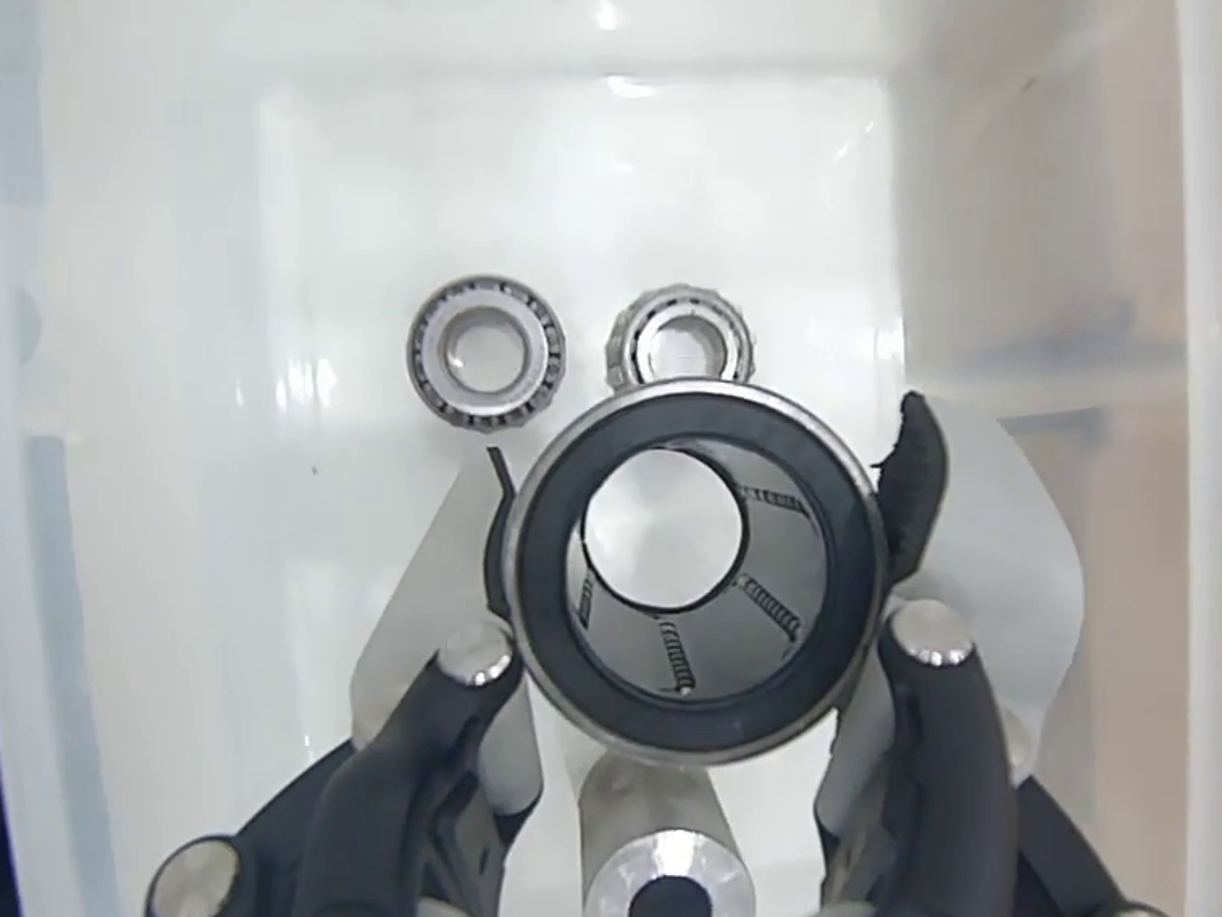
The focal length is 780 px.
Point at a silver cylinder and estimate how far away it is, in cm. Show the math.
Location: (667, 880)
Opposite edges: (584, 864), (740, 857)
Size in pixels = sqrt((740 - 584)^2 + (864 - 857)^2) = 156 px
True size: about 3.4 cm
Depth = focal length * true size / size in pixels = 780 * 3.4 / 156 = 17.0 cm
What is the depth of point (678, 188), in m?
0.21
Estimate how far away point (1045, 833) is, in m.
0.08
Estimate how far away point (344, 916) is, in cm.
6.2
